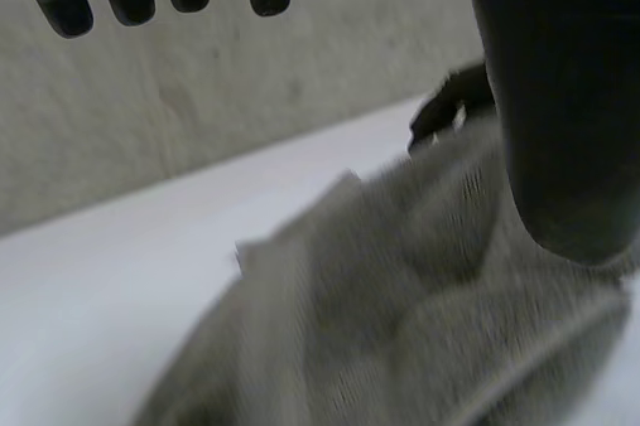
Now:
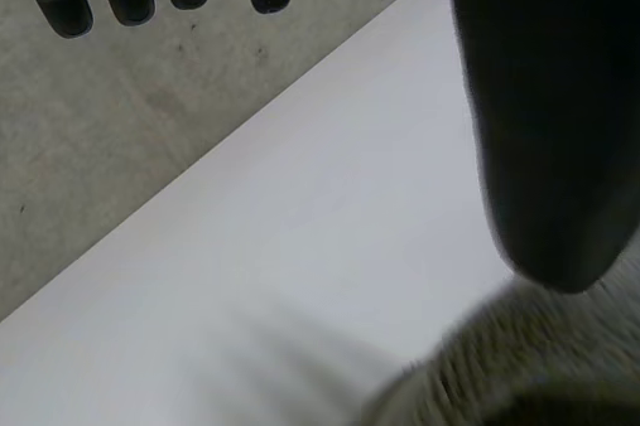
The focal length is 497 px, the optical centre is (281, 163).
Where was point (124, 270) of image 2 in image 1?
[62, 263]
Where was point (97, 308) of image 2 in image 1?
[14, 297]
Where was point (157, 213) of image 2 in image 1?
[124, 213]
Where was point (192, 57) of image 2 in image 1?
[224, 66]
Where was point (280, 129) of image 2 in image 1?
[288, 172]
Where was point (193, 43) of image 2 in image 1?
[230, 53]
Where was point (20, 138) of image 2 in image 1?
[11, 80]
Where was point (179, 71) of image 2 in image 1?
[206, 75]
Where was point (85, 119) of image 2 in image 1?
[88, 86]
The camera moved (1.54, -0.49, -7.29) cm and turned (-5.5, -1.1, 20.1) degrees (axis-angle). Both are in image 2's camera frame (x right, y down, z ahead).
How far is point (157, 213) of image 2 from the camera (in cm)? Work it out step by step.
Same point in image 1: (124, 213)
Lens distortion: small
Without the rotation = (124, 213) rotated by (5.5, 1.1, -20.1) degrees = (154, 214)
Parallax in x = 154 − 157 = -3 px, too small to triangulate
Estimated depth ≈ 67.3 cm
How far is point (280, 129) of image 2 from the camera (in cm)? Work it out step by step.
Same point in image 1: (288, 172)
Lens distortion: small
Without the rotation = (288, 172) rotated by (5.5, 1.1, -20.1) degrees = (292, 121)
Parallax in x = 292 − 280 = 12 px
Pixels from centre = 292 − 281 = 11 px
Depth = (focal length × move right − pixels from centre × move ahead) / parallax = (497 × 1.54 − 11 × (-7.29)) / 12 = (765.38 − (-80.19)) / 12 = 845.57 / 12 = 70.5 cm
